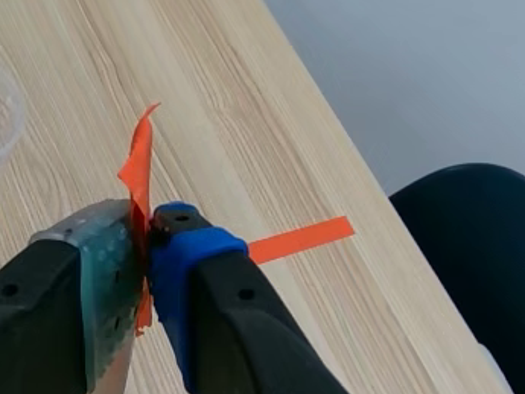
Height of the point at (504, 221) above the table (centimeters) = 4.8
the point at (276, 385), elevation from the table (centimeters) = 32.3
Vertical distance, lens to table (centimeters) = 38.6
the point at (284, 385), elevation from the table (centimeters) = 32.3
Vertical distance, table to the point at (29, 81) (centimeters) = 0.0
